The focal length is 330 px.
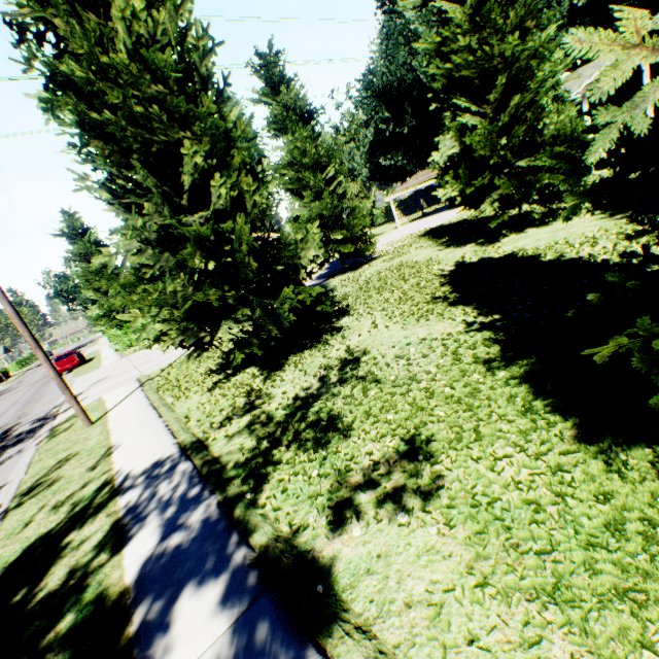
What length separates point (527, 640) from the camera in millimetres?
2041

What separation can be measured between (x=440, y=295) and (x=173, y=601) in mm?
8387

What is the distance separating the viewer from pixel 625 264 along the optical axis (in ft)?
21.1

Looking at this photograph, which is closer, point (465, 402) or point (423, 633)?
point (423, 633)

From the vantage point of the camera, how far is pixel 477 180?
38.3 feet

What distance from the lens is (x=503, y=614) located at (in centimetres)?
222

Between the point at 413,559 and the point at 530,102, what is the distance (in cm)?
1328

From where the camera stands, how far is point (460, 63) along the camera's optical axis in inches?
403

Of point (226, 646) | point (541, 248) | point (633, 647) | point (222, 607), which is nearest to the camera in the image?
point (633, 647)

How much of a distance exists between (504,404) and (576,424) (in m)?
0.75

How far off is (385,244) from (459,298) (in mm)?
19997

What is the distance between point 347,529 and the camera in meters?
3.29

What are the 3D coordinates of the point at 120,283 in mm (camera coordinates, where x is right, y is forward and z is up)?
(-4934, 7797, 1084)

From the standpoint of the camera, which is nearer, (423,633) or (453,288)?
(423,633)

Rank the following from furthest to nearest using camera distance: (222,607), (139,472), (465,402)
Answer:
1. (139,472)
2. (465,402)
3. (222,607)

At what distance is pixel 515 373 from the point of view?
179 inches

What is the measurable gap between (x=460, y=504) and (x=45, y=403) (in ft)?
71.2

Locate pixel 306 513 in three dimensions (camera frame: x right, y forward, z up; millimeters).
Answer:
(-258, 3676, -2050)

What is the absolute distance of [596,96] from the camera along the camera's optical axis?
4.99ft

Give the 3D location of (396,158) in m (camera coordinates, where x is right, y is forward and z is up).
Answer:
(9.26, 45.22, 23.53)

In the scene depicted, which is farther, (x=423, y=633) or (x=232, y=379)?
(x=232, y=379)

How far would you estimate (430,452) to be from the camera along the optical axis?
3.83m

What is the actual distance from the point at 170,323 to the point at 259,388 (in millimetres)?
2415
